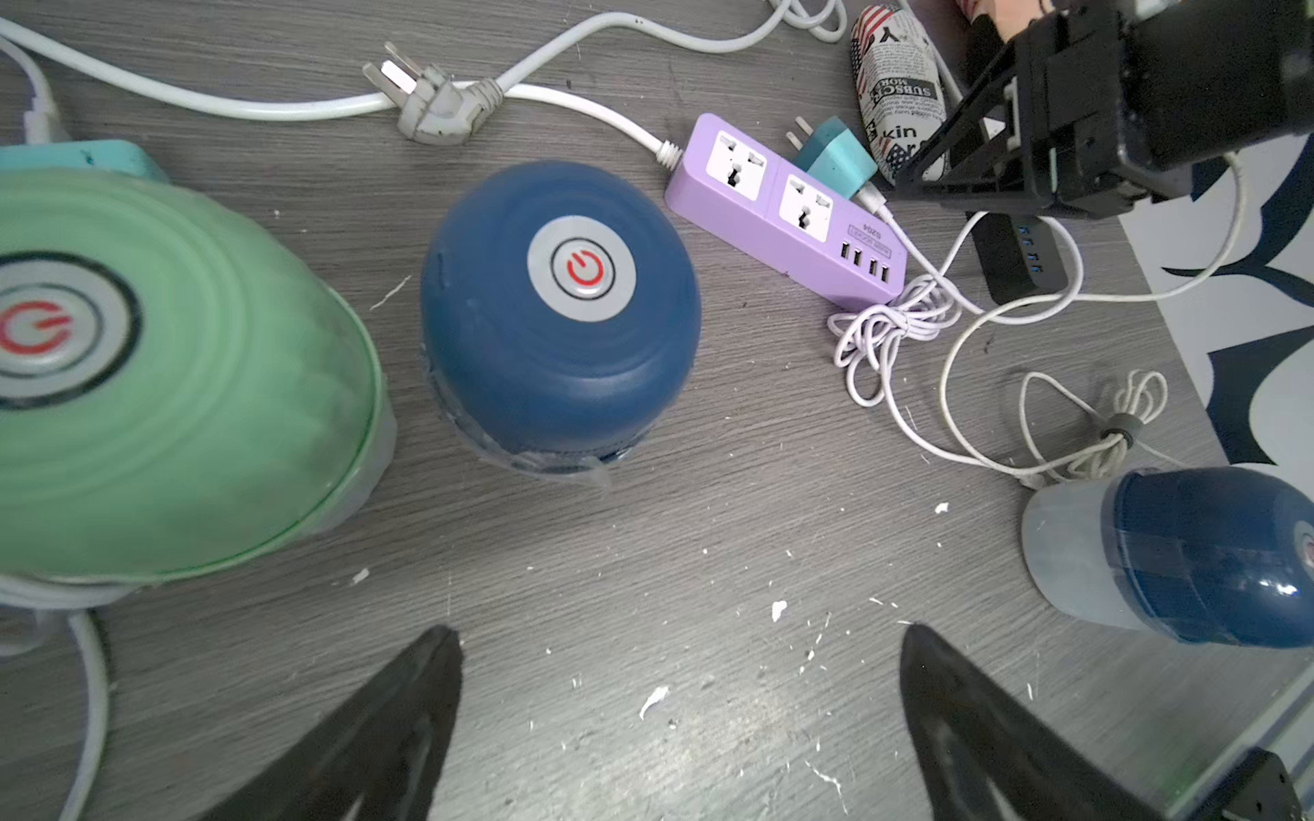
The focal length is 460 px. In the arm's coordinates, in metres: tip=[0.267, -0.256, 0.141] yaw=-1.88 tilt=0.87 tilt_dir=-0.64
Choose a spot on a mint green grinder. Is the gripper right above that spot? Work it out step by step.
Mint green grinder: at (198, 425)
Spot straight below the gripper: (568, 607)
Gap right in the image ≈ -0.095 m
Gap up in the image ≈ 0.041 m
Image right, in the arm's axes = (cos(yaw), sin(yaw)) = (cos(-1.88), sin(-1.88)) = (-0.304, -0.953)
Image up, in the arm's axes = (-sin(yaw), cos(yaw)) = (0.953, -0.304)
Move = gap right · image right + gap up · image up = -0.095 · (-0.304, -0.953) + 0.041 · (0.953, -0.304) = (0.068, 0.078) m
Target = tip + move = (0.267, -0.256) + (0.068, 0.078) = (0.335, -0.178) m
Length of the move = √(0.068² + 0.078²) = 0.103 m
Lined up (within 0.02 m)? 0.103 ≥ 0.02, so no
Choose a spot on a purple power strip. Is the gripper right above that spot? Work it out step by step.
Purple power strip: at (736, 189)
Spot straight below the gripper: (568, 607)
Gap right in the image ≈ 0.073 m
Gap up in the image ≈ 0.206 m
Image right, in the arm's axes = (cos(yaw), sin(yaw)) = (cos(-1.88), sin(-1.88)) = (-0.304, -0.953)
Image up, in the arm's axes = (-sin(yaw), cos(yaw)) = (0.953, -0.304)
Move = gap right · image right + gap up · image up = 0.073 · (-0.304, -0.953) + 0.206 · (0.953, -0.304) = (0.174, -0.132) m
Target = tip + move = (0.267, -0.256) + (0.174, -0.132) = (0.441, -0.388) m
Length of the move = √(0.174² + (-0.132)²) = 0.218 m
Lined up (within 0.02 m)? 0.218 ≥ 0.02, so no
